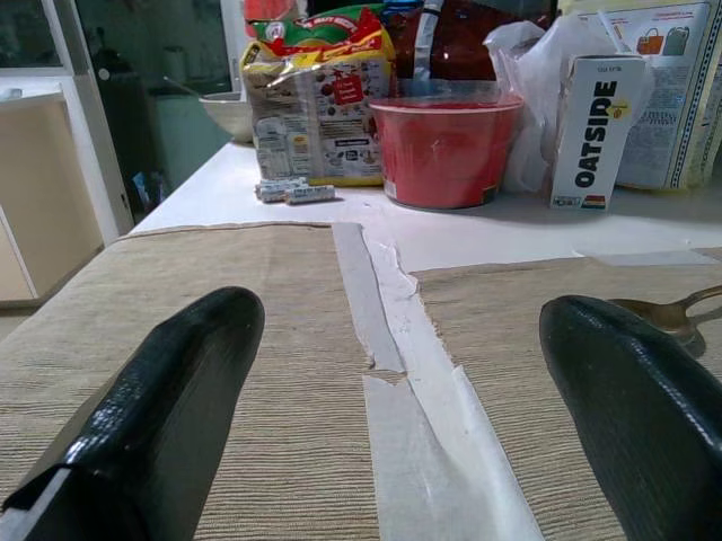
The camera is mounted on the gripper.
Q1. What depth does the camera see the surface at (470, 317) at?
A1. 9.3 inches.

Q2. which is nearer, the surface at (477, 46) or the surface at (434, 317)
A2. The surface at (434, 317).

Q3. the depth at the surface at (512, 76)?
A3. 14.2 inches.

Q4. Between the surface at (272, 161) and the surface at (359, 360), how far is it?
A4. 12.6 inches.

Q5. how far away is the surface at (669, 201) from the camera in this shot
A5. 15.3 inches.

Q6. Which is the more faraway one, the surface at (272, 161) or the surface at (359, 360)?
A6. The surface at (272, 161).

